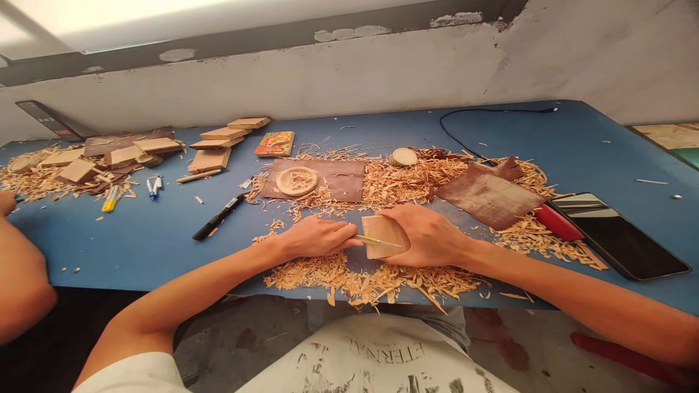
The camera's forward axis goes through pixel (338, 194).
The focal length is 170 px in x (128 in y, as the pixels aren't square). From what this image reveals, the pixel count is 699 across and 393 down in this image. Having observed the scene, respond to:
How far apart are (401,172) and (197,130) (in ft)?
2.308

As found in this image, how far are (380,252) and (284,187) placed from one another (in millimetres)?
255

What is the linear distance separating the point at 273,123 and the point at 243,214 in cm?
41.9

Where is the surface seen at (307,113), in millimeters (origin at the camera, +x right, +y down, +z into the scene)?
(-100, -343, 549)

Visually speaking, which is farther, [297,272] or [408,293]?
[297,272]

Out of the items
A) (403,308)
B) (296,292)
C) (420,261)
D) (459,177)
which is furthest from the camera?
(403,308)

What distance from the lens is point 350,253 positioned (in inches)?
11.75

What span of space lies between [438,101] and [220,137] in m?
0.622

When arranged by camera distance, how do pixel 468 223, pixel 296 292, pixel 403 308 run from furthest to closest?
pixel 403 308 > pixel 468 223 > pixel 296 292

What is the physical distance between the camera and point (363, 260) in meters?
0.291

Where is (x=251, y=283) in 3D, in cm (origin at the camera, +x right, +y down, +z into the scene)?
(-14.5, 19.5, 28.5)

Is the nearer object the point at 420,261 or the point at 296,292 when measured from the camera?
the point at 420,261

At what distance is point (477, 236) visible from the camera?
295mm

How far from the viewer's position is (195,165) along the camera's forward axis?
43.6 cm

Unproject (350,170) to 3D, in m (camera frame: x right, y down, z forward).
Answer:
(0.025, -0.071, 0.383)

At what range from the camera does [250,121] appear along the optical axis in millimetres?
497

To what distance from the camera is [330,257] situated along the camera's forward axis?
0.973 ft

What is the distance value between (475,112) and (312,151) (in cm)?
46.4

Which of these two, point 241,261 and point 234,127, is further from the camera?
point 234,127

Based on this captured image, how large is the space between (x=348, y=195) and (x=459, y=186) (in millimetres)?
216

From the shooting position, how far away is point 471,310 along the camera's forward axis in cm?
87.6

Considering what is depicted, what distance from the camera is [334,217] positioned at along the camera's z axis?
0.337 m

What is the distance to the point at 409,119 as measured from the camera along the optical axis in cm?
48.3
